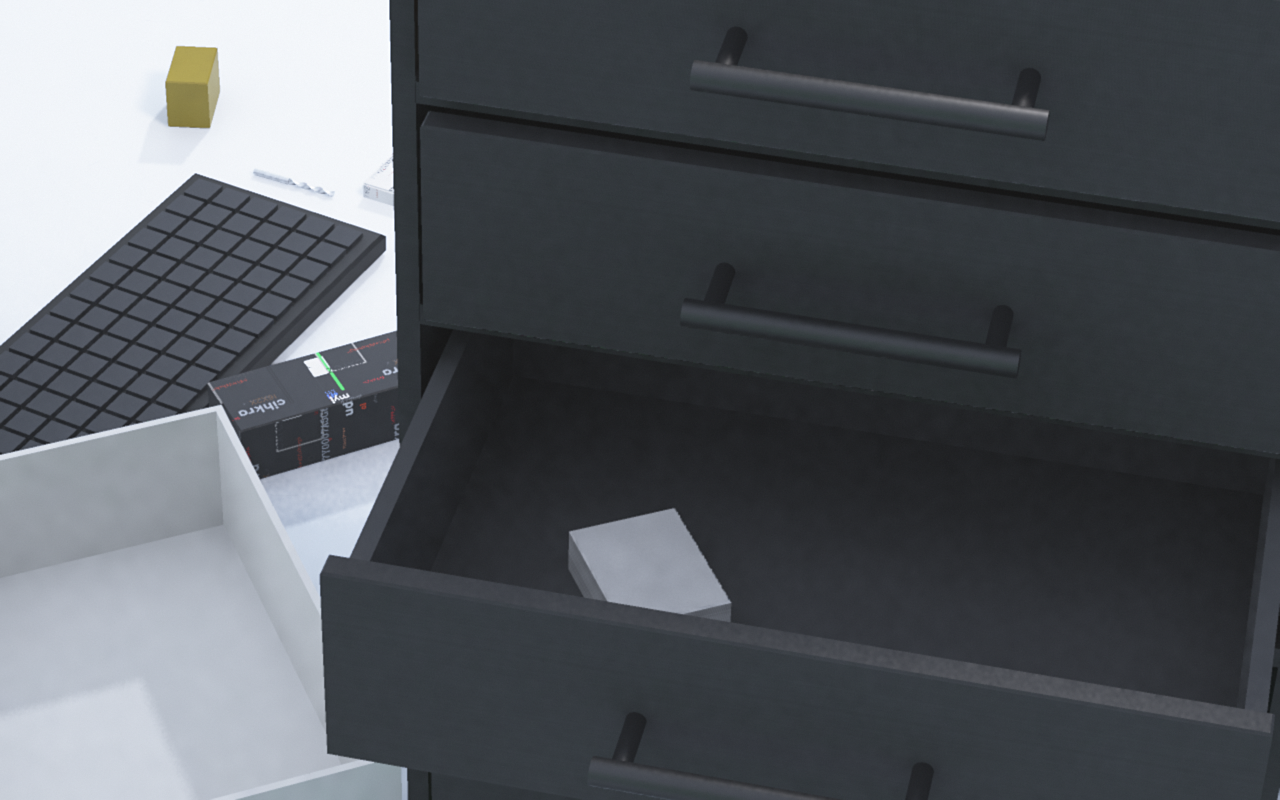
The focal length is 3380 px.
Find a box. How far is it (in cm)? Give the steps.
Pixel: (647, 566)
Edges: (569, 542), (709, 566)
Apparent size = √((709 − 569)² + (566 − 542)²) = 142 px
Actual size ≈ 5.8 cm
Depth = focal length × actual size ÷ apparent size = 3380 × 5.8 ÷ 142 = 138.1 cm
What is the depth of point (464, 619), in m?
1.239
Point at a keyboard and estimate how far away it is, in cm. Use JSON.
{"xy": [175, 312], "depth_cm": 186.3}
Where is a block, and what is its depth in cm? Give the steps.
Pixel: (192, 87)
Edges: (190, 127), (194, 46)
Apparent size = √((194 − 190)² + (127 − 46)²) = 81 px
Actual size ≈ 5.0 cm
Depth = focal length × actual size ÷ apparent size = 3380 × 5.0 ÷ 81 = 208.6 cm
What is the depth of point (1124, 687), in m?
1.337
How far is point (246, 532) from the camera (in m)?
1.693
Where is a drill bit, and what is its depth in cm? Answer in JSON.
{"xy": [291, 181], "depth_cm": 199.1}
